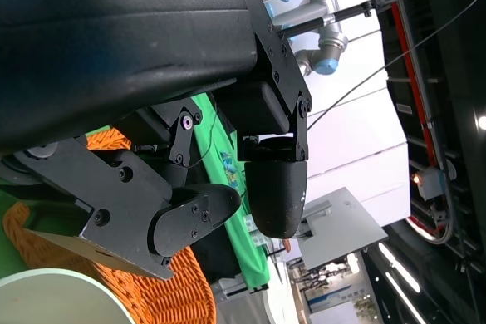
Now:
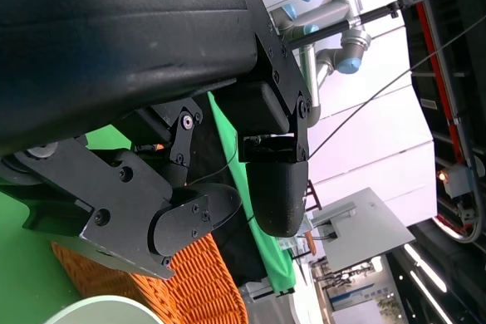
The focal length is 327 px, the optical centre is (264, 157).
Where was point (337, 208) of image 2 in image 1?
[313, 206]
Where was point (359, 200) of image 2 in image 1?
[334, 199]
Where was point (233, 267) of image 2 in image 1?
[206, 262]
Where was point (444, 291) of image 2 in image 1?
[418, 291]
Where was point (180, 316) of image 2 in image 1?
[145, 305]
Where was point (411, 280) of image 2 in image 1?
[386, 281]
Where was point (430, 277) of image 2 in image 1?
[405, 278]
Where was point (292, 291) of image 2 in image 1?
[266, 287]
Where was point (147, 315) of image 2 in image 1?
[101, 290]
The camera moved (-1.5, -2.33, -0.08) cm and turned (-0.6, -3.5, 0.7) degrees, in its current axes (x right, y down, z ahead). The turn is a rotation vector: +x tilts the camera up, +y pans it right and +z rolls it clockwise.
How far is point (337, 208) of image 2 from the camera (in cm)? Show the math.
In image 1: (313, 206)
Lens distortion: small
With the camera's turn undone = (313, 206) rotated by (0.6, 3.5, -0.7) degrees = (334, 202)
Disparity in y = 202 − 208 = -6 px, too small to triangulate
Depth ≈ 163.5 cm
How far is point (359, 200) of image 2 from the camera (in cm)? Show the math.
In image 1: (334, 199)
Lens distortion: small
With the camera's turn undone = (334, 199) rotated by (0.6, 3.5, -0.7) degrees = (356, 195)
Disparity in y = 195 − 200 = -5 px, too small to triangulate
Depth ≈ 165.2 cm
